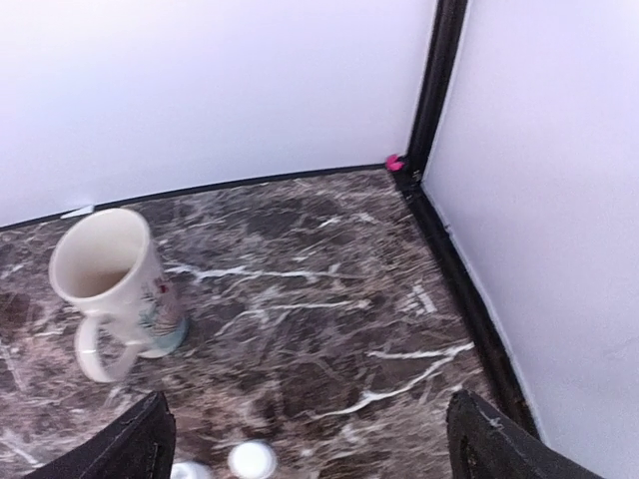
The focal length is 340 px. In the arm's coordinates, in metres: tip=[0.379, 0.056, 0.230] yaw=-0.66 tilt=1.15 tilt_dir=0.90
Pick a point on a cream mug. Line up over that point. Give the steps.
Cream mug: pixel (105, 266)
Going straight down, the gripper lands at: (307, 460)
Gap right in the image ≈ -0.186 m
Gap up in the image ≈ 0.140 m
Image right, in the arm's axes = (cos(yaw), sin(yaw)) = (cos(-0.66), sin(-0.66)) = (0.790, -0.613)
Image up, in the arm's axes = (-sin(yaw), cos(yaw)) = (0.613, 0.790)
Move = gap right × image right + gap up × image up = -0.186 × (0.790, -0.613) + 0.140 × (0.613, 0.790) = (-0.061, 0.225) m
Target = tip + move = (0.379, 0.056) + (-0.061, 0.225) = (0.318, 0.281) m
Distance to move = √((-0.061)² + 0.225²) = 0.233 m
Lined up to begin with (within 0.02 m)? 0.233 ≥ 0.02, so no
